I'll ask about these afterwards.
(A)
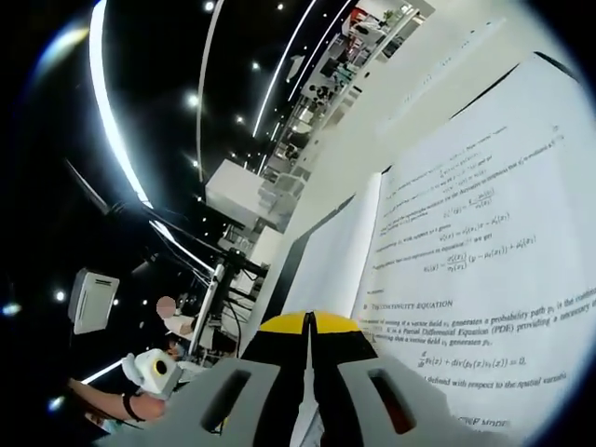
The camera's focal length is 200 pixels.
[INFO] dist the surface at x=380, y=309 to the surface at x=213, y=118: 14.2 feet
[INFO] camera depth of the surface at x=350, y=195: 0.9 feet
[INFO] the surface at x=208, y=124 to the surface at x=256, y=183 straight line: 6.0 feet
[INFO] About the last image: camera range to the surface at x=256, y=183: 14.8 feet
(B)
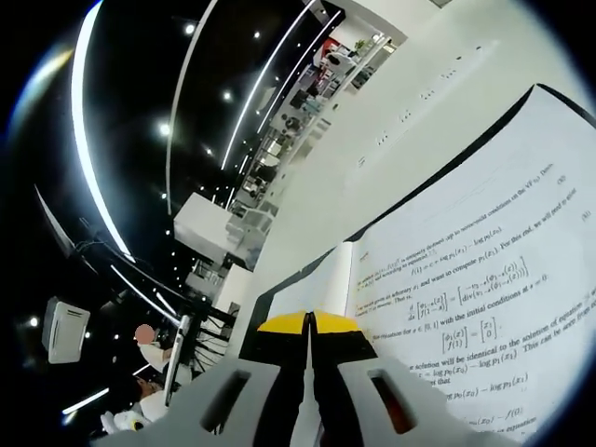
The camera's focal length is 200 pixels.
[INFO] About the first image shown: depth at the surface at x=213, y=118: 10.7 feet
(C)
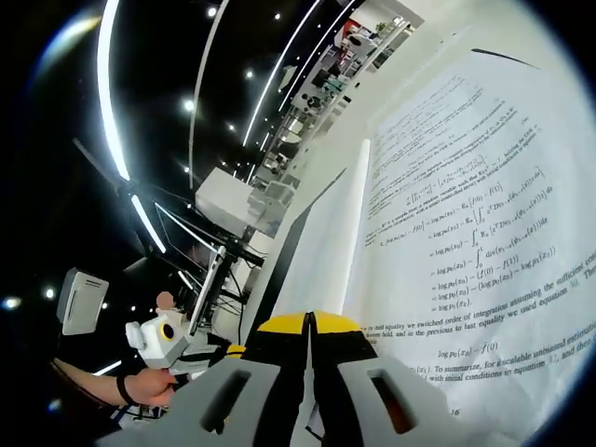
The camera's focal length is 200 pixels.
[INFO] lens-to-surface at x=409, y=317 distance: 0.3 feet
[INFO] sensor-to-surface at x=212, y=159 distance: 14.1 feet
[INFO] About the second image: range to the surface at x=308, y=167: 2.1 feet
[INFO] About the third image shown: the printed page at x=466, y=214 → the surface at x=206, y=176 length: 17.4 feet
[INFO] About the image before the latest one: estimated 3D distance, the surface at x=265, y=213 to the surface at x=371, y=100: 9.4 feet
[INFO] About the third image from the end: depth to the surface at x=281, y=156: 15.5 feet
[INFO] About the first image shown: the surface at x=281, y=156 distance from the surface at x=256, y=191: 3.7 feet
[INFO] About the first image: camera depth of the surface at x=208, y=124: 10.5 feet
